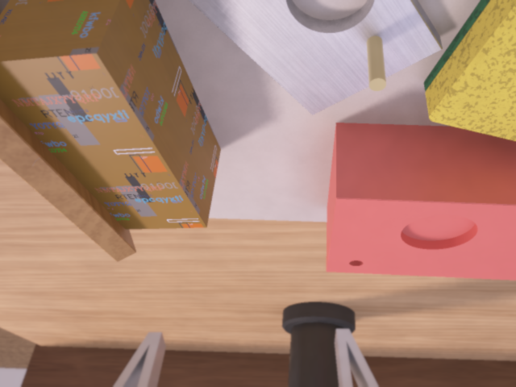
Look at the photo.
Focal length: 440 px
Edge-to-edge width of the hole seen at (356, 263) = 0.009 m
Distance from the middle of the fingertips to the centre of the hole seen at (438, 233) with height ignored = 0.137 m
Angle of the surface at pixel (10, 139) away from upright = 60 deg
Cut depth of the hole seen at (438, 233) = 0.006 m
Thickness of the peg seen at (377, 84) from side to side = 0.007 m
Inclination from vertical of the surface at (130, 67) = 0 deg
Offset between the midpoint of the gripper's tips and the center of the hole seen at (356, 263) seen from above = 0.157 m
